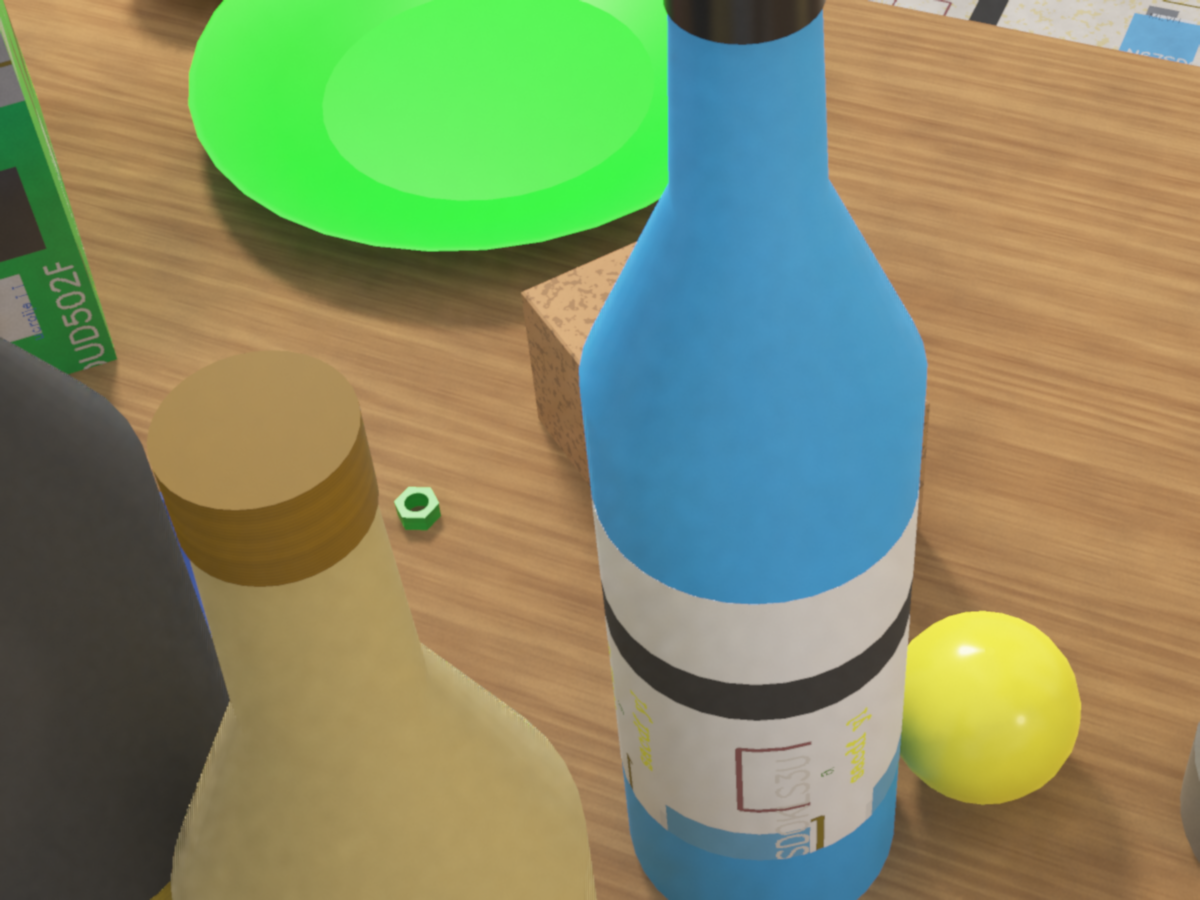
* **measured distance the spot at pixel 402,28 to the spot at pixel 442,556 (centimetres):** 27.9
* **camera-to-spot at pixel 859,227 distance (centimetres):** 74.1
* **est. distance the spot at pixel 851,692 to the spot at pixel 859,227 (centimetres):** 29.8
